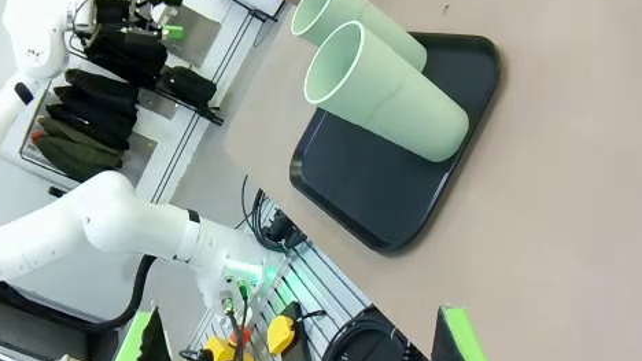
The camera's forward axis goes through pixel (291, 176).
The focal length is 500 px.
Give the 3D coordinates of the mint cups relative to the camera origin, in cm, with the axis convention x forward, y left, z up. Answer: [44.2, -8.8, 6.7]
